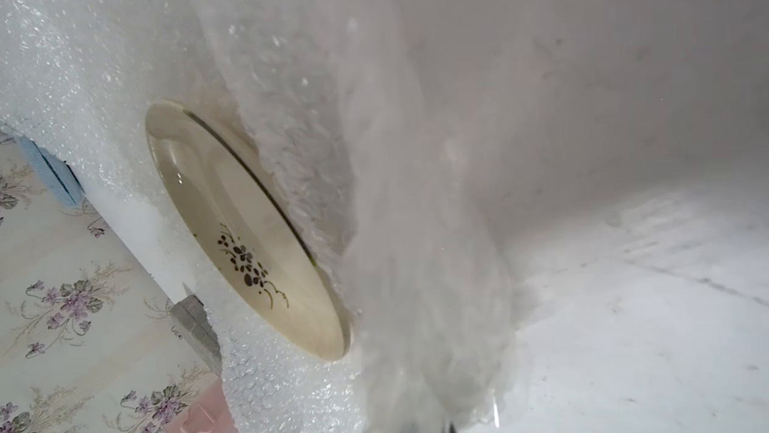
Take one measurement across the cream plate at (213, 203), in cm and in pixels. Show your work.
True size: about 14.9 cm
Edge pixels: (171, 101), (315, 356)
Apparent size = sqrt((315 - 171)^2 + (356 - 101)^2) = 293 px
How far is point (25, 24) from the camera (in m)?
0.27
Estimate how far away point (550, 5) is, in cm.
8.0
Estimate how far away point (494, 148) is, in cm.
10.7
